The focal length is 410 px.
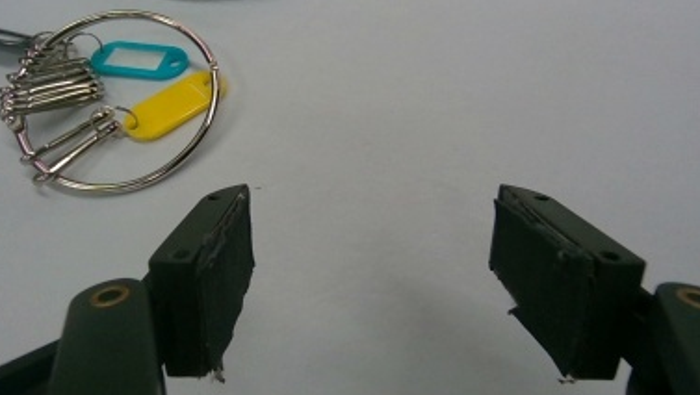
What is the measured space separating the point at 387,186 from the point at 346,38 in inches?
3.52

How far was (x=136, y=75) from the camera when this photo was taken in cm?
18.5

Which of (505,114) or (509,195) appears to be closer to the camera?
(509,195)

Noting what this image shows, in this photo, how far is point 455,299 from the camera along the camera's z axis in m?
0.133

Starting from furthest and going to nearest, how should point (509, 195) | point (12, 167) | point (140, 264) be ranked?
1. point (12, 167)
2. point (140, 264)
3. point (509, 195)

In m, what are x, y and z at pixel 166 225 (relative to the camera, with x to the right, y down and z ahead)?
(-0.068, 0.010, 0.147)

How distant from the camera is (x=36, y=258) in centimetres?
14.0

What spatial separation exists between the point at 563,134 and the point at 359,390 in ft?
0.421

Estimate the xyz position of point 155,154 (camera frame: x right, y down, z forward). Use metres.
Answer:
(-0.081, -0.018, 0.164)

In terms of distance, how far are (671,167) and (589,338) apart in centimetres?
13.0

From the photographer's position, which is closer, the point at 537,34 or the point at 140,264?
the point at 140,264

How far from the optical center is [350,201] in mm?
152

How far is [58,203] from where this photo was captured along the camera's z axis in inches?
5.99

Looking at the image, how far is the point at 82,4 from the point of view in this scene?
0.219 metres

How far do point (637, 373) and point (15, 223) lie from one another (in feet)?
0.628

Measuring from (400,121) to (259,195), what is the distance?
0.067m

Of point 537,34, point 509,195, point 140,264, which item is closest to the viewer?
point 509,195

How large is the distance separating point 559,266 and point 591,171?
106mm

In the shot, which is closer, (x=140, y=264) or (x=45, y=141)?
(x=140, y=264)

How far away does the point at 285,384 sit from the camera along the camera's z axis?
0.120 m

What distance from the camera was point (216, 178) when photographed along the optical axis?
0.157 meters

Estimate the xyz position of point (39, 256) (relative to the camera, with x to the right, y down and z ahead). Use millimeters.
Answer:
(-111, 21, 141)

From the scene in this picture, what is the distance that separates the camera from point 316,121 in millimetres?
172
